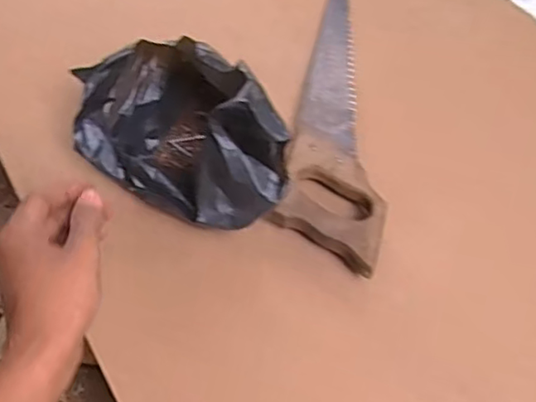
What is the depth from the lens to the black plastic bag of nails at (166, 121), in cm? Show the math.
Edges: (72, 135), (289, 135)
Real size across the line of sight ≈ 20.1 cm
Size in pixels = 289 − 72 = 217 px
Focal length ≈ 610 px
Depth = focal length × real size ÷ size in pixels = 610 × 20.1 ÷ 217 = 56.5 cm
